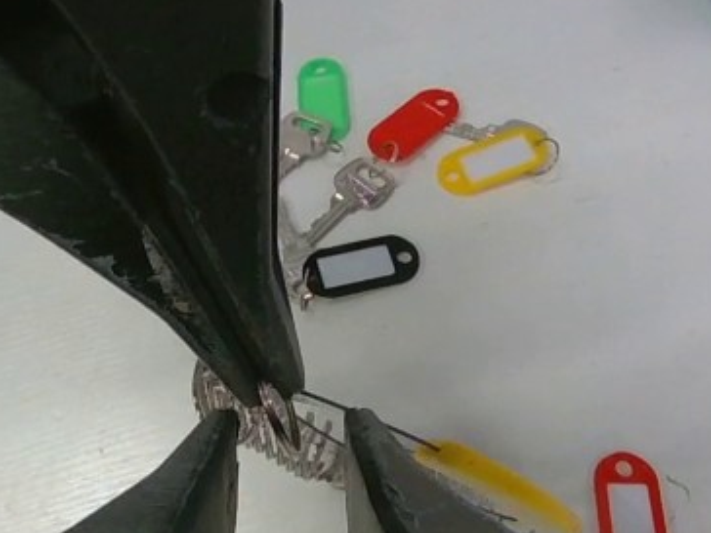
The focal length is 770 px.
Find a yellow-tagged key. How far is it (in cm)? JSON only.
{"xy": [516, 153], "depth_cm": 32.6}
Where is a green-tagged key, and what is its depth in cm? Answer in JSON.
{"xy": [321, 81], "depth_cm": 35.1}
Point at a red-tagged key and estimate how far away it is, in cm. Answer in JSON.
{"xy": [420, 120], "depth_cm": 33.6}
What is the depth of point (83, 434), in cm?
29.4
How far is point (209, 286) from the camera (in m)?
0.121
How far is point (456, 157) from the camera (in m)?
0.329
